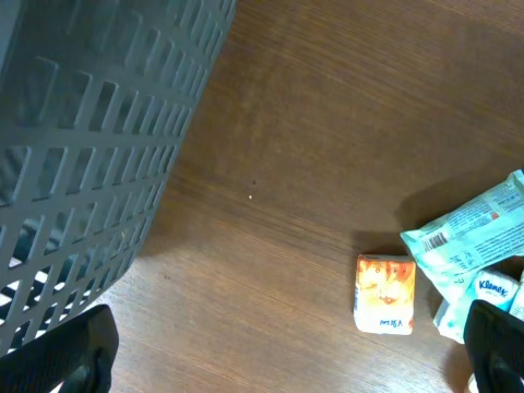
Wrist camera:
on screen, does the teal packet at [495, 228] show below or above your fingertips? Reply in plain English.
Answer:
The teal packet at [495, 228] appears above the fingertips in the photo.
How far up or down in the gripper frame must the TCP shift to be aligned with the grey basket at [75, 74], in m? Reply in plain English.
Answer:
In the eye-in-hand camera, the up/down gap between the gripper's aim and the grey basket at [75, 74] is 0.052 m up.
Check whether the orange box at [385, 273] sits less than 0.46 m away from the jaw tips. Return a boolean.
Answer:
True
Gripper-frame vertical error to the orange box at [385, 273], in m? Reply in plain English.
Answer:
In the gripper's frame, the vertical correction needed to align with the orange box at [385, 273] is 0.145 m down.
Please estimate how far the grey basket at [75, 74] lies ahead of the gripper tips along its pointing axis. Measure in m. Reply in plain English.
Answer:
The axial distance from the jaws to the grey basket at [75, 74] is 0.096 m.
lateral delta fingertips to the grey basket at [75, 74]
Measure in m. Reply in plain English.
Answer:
The off-center distance of the grey basket at [75, 74] from the gripper centerline is 0.098 m to the left.
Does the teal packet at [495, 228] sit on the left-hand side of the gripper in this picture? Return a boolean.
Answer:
False
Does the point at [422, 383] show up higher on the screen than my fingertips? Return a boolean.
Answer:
False.
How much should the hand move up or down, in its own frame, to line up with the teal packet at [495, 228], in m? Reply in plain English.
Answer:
In the gripper frame, the vertical correction needed to align with the teal packet at [495, 228] is 0.093 m down.
